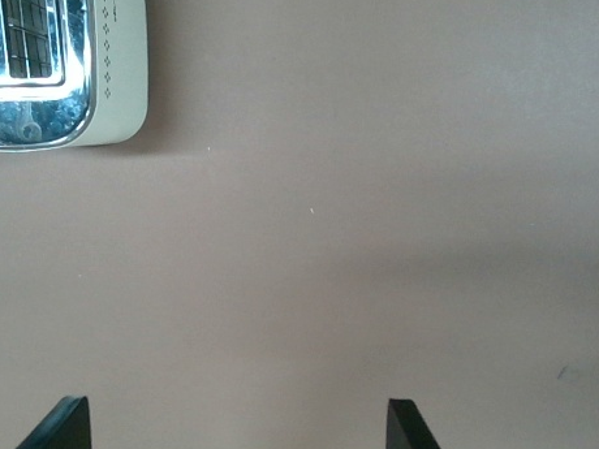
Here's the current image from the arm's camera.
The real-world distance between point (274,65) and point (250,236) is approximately 7.8in.
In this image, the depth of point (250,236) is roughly 23.9in.
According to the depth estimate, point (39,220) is 23.7in from the camera.
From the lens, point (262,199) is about 23.6in away.
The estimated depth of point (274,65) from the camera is 22.6in.
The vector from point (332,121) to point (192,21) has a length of 7.6in.
